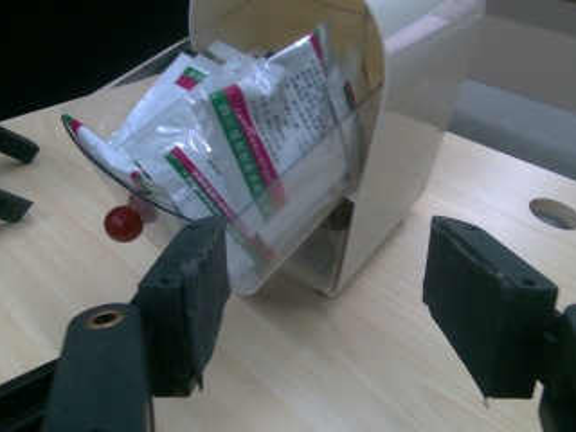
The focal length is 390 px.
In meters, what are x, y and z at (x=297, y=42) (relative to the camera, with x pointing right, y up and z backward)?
(0.004, 0.072, -0.163)

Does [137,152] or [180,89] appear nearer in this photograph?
[137,152]

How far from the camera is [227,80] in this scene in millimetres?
182

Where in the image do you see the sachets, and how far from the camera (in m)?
(243, 143), 0.154 m

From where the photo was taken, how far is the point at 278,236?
18.2 centimetres

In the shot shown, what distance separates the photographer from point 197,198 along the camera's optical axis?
164mm

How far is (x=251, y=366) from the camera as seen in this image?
0.822ft

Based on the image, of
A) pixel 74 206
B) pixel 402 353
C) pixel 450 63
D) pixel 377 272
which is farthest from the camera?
pixel 74 206

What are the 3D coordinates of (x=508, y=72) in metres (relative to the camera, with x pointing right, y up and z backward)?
(0.784, 0.509, -1.374)

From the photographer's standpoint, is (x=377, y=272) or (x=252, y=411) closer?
(x=252, y=411)

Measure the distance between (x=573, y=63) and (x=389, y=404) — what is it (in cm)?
146.1

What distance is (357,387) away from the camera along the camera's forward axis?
24.4 centimetres

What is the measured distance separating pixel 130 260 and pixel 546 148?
1936mm

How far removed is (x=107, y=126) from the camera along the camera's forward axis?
0.214 meters

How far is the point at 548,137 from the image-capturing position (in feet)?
5.905

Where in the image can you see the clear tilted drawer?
[256, 258]

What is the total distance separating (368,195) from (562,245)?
24.3 cm

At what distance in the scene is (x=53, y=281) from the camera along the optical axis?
0.292 metres

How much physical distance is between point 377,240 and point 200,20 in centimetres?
19.1
